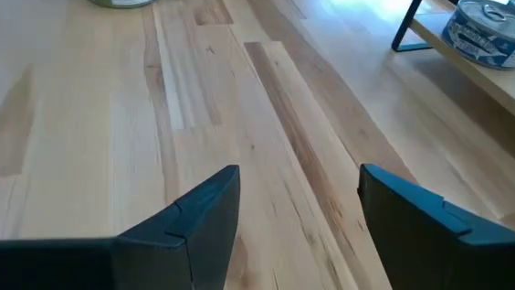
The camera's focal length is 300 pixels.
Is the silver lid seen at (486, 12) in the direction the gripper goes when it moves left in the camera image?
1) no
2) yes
1)
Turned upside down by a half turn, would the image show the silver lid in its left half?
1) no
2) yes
2)
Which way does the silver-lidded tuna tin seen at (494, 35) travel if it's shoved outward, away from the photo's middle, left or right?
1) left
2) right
2)
